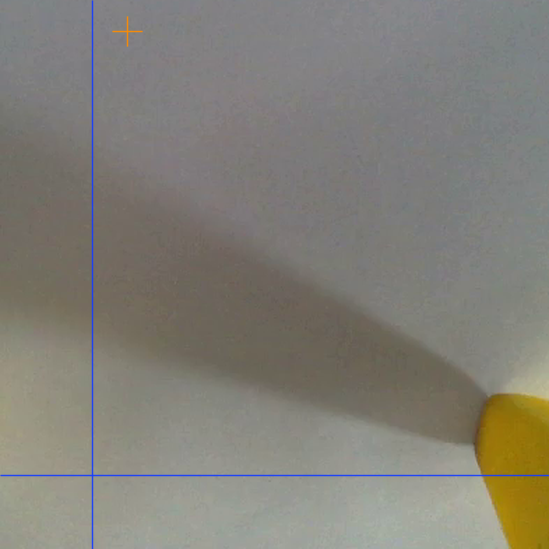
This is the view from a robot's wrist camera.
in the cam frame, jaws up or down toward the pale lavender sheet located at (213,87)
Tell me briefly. Up, in the image.
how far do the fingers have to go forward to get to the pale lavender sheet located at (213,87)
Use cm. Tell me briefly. 0.5cm.
